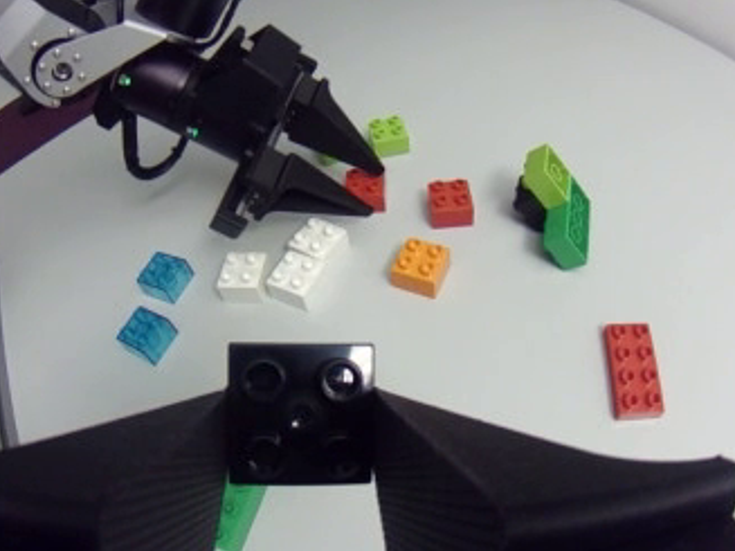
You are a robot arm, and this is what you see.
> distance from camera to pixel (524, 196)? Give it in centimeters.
36 cm
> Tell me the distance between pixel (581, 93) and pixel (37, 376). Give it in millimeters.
571 mm
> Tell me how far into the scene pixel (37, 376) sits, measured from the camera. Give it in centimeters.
34 cm
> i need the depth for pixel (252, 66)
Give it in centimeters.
27 cm
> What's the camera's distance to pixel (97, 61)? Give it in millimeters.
262 mm
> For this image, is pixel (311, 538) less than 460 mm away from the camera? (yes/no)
Yes
